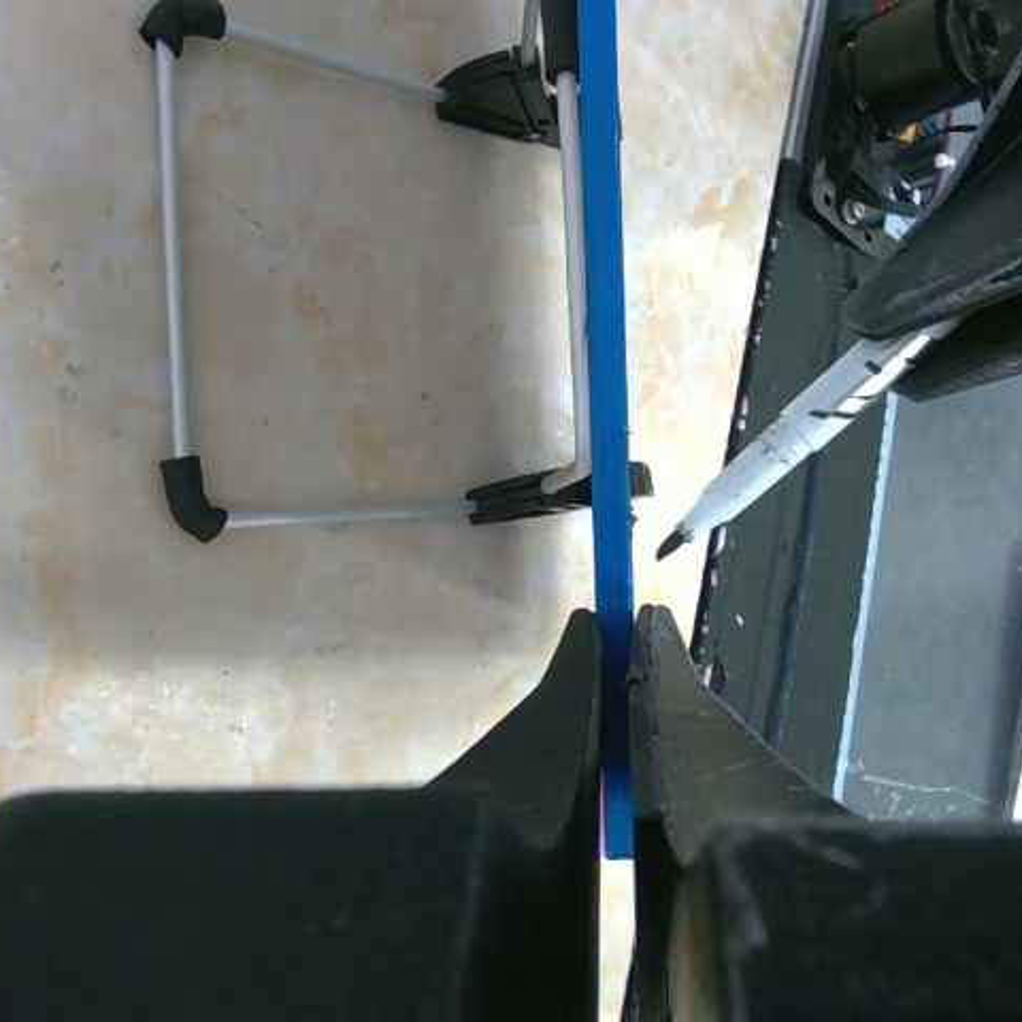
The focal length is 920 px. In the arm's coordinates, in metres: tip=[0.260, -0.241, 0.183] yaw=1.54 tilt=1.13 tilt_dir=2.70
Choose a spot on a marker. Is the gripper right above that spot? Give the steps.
Marker: pixel (869, 367)
Where the gripper would land: (251, 618)
Gap right in the picture: about 0.041 m
Gap up in the picture: about 0.047 m
Picture right, in the arm's axes = (cos(yaw), sin(yaw)) = (cos(1.54), sin(1.54)) = (0.031, 1.000)
Picture up, in the arm's axes = (-sin(yaw), cos(yaw)) = (-1.000, 0.031)
Move = gap right * picture right + gap up * picture up = 0.041 * (0.031, 1.000) + 0.047 * (-1.000, 0.031) = (-0.046, 0.042) m
New position = tip + move = (0.260, -0.241) + (-0.046, 0.042) = (0.214, -0.199) m
Length of the move = sqrt((-0.046)^2 + 0.042^2) = 0.062 m
Lined up (within 0.02 m)? 0.062 >= 0.02, so no
